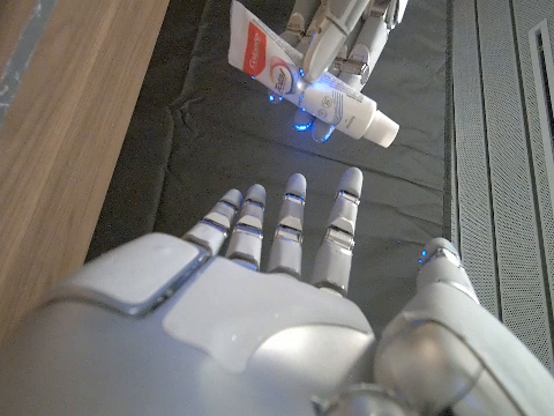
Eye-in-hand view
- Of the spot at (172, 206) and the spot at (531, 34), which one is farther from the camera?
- The spot at (531, 34).
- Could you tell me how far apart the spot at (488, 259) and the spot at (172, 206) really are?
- 143.3cm.
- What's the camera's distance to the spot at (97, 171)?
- 43.5cm.
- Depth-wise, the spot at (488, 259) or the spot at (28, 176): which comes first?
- The spot at (28, 176).
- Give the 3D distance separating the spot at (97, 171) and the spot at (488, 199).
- 161.7cm.
